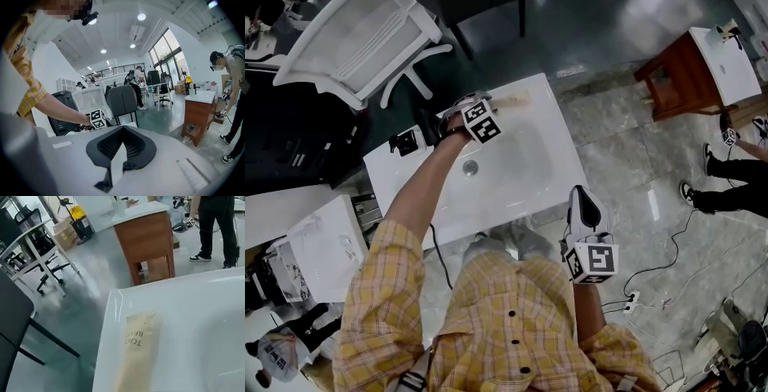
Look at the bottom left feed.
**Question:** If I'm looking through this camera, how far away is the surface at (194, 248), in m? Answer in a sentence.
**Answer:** In camera coordinates, the surface at (194, 248) has a depth of 1.76 m.

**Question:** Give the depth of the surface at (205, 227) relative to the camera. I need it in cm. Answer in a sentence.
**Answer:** From the lens, the surface at (205, 227) is about 126 cm away.

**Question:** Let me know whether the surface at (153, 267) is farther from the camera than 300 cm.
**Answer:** Nope

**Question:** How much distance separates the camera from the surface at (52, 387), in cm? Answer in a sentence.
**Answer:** From the lens, the surface at (52, 387) is about 63 cm away.

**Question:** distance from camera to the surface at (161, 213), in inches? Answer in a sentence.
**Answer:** Looking through the camera, the surface at (161, 213) is about 34 in away.

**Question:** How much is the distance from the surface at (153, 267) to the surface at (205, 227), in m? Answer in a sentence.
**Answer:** The straight-line distance between the surface at (153, 267) and the surface at (205, 227) is 0.73 m.

